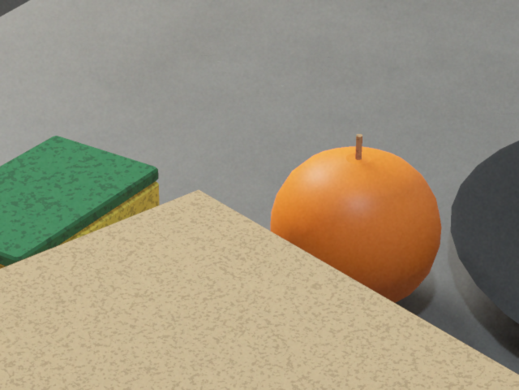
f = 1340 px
Prompt: How far from the camera would you say the surface at (x=226, y=348) is? Reply in plain English.
Response: About 0.446 metres.

Prompt: Tell which is farther away: the surface at (x=254, y=239) or the surface at (x=167, y=178). Reply in plain English.
Response: The surface at (x=167, y=178) is more distant.

Prompt: What is the depth value of the surface at (x=258, y=322)? Reply in plain English.
Response: Its depth is about 0.459 metres.

Prompt: In this picture, how far from the camera is the surface at (x=107, y=329)? Reply in plain English.
Response: Looks like 0.455 metres.

Prompt: Is the surface at (x=159, y=356) nearer than 0.79 metres to the camera or not?
Response: yes

